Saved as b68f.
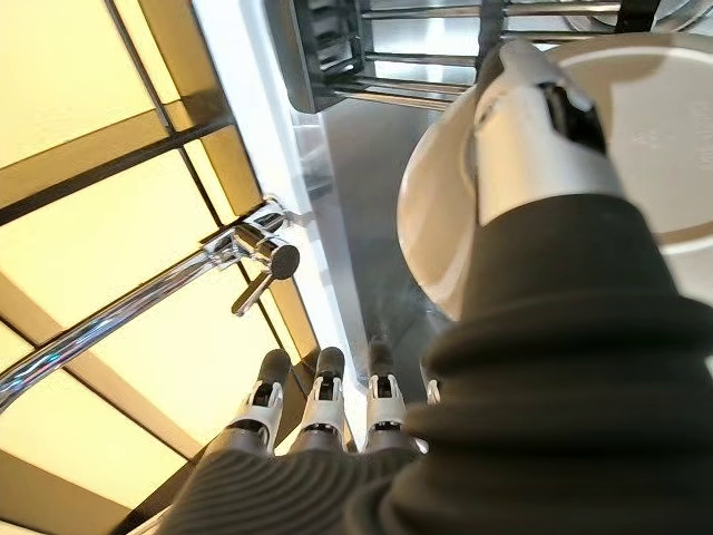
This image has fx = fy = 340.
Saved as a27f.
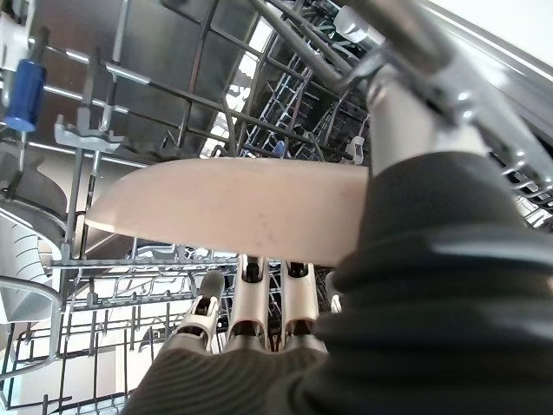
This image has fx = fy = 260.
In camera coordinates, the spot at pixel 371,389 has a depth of 4.6 centimeters.
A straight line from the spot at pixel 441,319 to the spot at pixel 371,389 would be 1.7 centimeters long.
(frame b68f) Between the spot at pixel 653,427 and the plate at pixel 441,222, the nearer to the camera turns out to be the spot at pixel 653,427.
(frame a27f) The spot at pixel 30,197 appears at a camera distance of 16.2 centimeters.
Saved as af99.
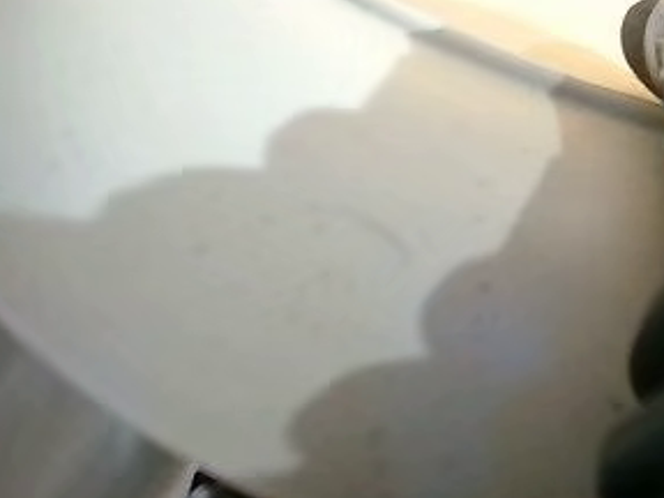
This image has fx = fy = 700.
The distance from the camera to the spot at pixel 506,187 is 7.6 centimeters.
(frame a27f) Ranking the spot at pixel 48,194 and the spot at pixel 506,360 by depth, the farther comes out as the spot at pixel 48,194.
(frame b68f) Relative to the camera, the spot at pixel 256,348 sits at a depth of 61.8 centimeters.
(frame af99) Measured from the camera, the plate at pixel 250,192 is 8.0 centimeters away.
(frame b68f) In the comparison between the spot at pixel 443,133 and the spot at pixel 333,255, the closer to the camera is the spot at pixel 443,133.
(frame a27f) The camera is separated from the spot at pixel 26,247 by 21.0 centimeters.
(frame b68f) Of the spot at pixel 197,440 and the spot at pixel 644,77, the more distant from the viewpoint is the spot at pixel 197,440.
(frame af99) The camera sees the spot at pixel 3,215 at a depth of 8.6 centimeters.
